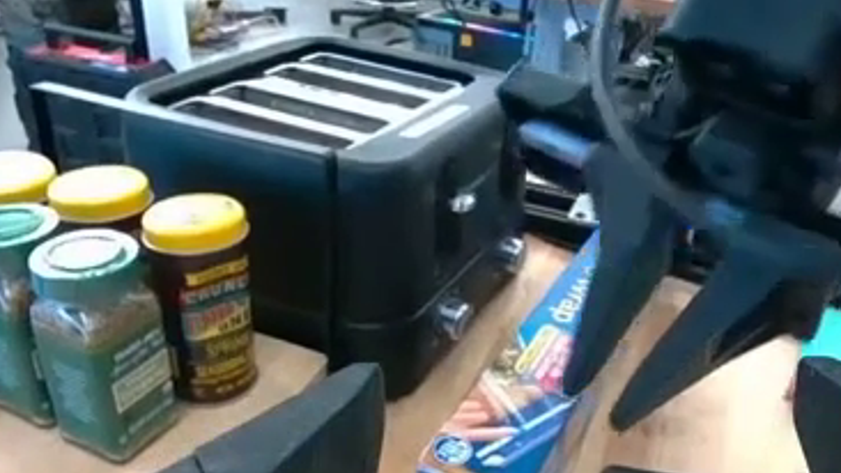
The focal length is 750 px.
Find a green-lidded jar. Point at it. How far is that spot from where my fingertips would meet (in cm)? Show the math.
Where the fingertips would meet: at (582, 393), depth ≈ 11.0 cm
Green-lidded jar: at (97, 306), depth ≈ 33.3 cm
Ahead = object depth − fingertip depth = 33.3 − 11.0 = 22.3 cm
Right of the fingertips ≈ -19.7 cm
Down from the fingertips ≈ 0.1 cm
Distance = √(ahead² + right² + down²) = √(22.3² + (-19.7)² + 0.1²) = 29.8 cm
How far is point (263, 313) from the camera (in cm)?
47.3
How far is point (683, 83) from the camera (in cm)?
23.7
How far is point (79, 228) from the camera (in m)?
0.381
